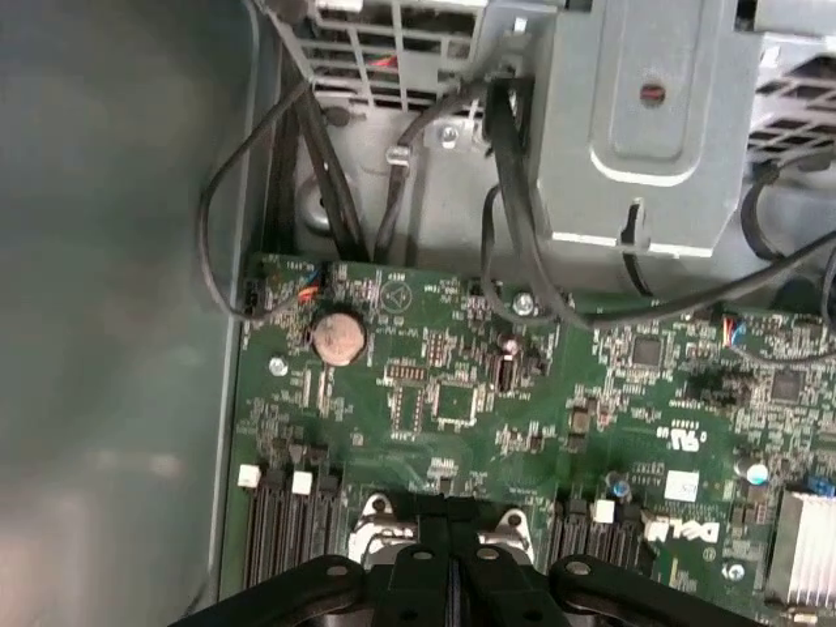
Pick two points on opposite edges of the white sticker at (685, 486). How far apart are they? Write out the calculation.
Real size ≈ 1.4 cm
Opposite edges: (665, 485), (698, 487)
Size in pixels = √((698 - 665)² + (487 - 485)²) = 33 px
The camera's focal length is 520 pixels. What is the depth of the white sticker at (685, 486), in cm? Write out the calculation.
Depth = focal length · real size / size in pixels = 520 · 1.4 / 33 = 22.1 cm
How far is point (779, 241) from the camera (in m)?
0.220
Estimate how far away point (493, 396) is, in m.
0.211
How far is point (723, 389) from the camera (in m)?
0.208
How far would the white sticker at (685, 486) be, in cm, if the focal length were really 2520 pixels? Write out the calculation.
Depth = focal length · real size / size in pixels = 2520 · 1.4 / 33 = 106.9 cm
